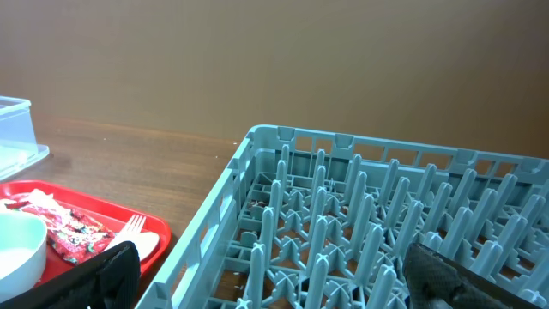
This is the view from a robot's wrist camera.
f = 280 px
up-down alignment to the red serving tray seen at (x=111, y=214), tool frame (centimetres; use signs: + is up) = -16.0
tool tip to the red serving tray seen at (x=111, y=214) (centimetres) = 35.9
